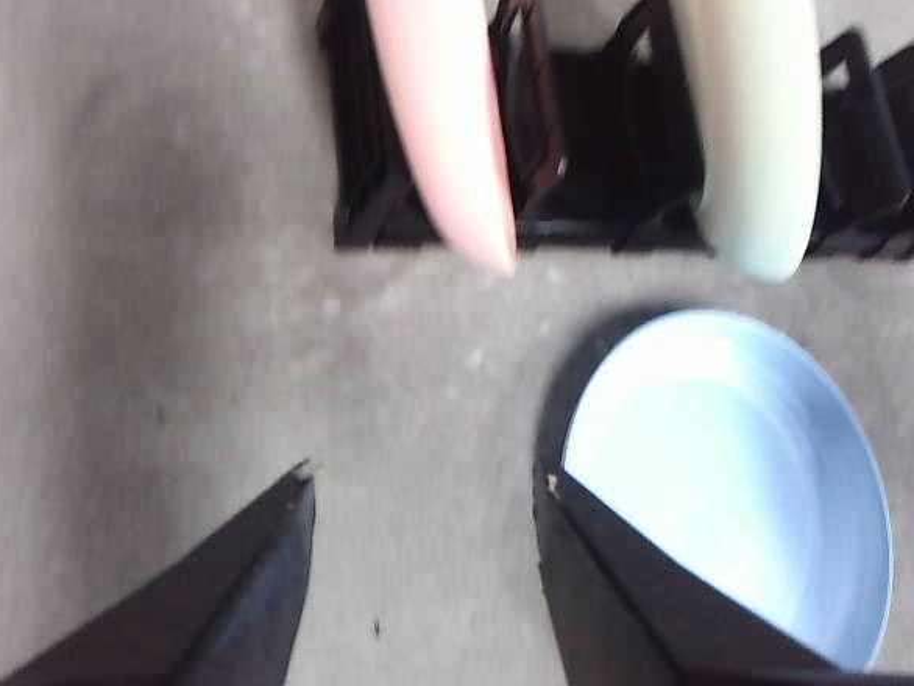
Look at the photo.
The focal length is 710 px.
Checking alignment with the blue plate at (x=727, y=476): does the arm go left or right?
Right

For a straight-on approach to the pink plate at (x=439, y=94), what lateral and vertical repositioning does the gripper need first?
Right 3 millimeters, then up 57 millimeters

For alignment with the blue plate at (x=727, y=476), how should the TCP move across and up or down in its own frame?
Right 159 millimeters, then down 143 millimeters

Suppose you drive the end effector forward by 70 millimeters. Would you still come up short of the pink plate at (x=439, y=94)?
Yep

